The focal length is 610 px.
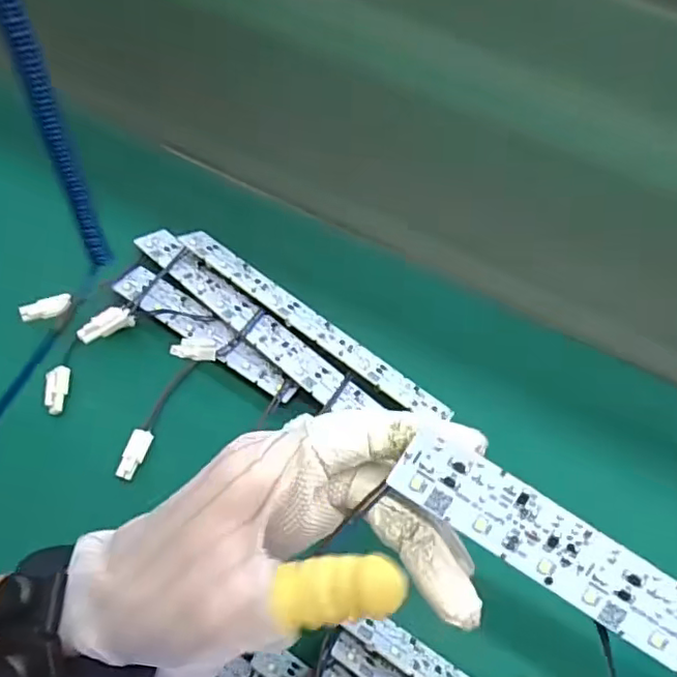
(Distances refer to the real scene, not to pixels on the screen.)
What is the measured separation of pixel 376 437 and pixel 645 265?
0.409 meters

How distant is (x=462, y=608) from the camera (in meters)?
0.199

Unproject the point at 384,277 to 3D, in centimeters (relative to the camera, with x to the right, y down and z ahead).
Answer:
(2.9, -3.8, 37.7)

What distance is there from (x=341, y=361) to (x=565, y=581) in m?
0.176

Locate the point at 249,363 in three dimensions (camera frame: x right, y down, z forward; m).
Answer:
(-0.050, 0.014, 0.344)

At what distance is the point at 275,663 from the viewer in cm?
27.6

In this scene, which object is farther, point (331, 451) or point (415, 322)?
point (415, 322)

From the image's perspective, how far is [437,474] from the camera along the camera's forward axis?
0.194m

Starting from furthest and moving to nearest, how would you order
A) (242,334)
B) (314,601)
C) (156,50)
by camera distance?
(156,50) > (242,334) > (314,601)

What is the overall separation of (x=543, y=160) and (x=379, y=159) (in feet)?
0.489

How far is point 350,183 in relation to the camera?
1.809ft

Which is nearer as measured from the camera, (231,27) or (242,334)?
(242,334)

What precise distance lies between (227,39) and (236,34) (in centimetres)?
1.1

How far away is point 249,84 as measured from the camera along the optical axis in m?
0.506

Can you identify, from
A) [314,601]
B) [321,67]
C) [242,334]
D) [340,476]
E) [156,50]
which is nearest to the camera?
[314,601]

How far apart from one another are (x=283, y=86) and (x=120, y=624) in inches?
17.75

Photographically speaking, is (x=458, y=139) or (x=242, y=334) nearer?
(x=242, y=334)

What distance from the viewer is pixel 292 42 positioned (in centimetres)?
52.4

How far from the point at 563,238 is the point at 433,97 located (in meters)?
0.176

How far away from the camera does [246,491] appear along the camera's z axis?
192 millimetres

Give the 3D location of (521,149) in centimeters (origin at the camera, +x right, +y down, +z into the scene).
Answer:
(16.7, -17.3, 55.4)

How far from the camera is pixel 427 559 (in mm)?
202

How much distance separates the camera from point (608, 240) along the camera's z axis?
528mm
